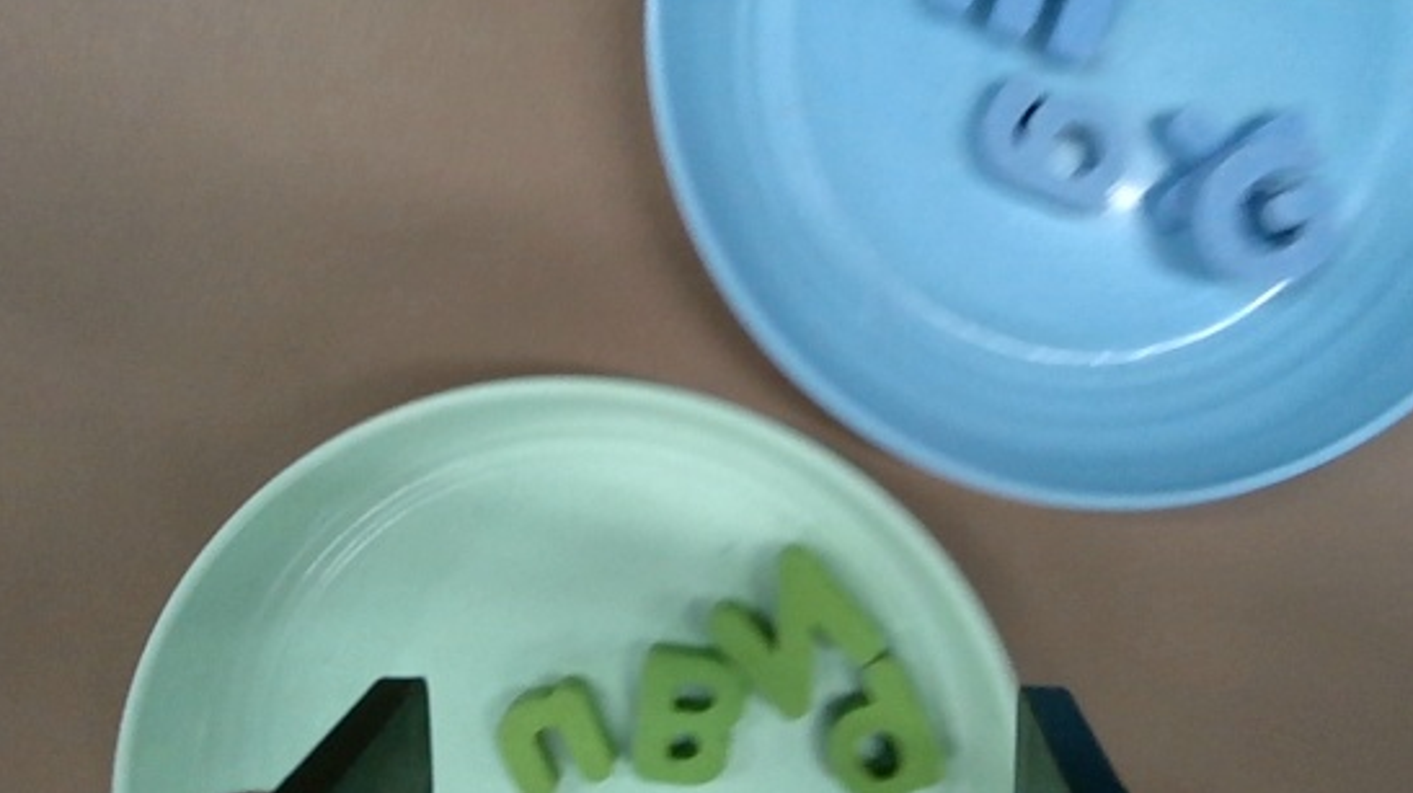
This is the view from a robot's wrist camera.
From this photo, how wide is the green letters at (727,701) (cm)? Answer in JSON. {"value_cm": 2.2}
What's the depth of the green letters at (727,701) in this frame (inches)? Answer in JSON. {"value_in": 8.9}
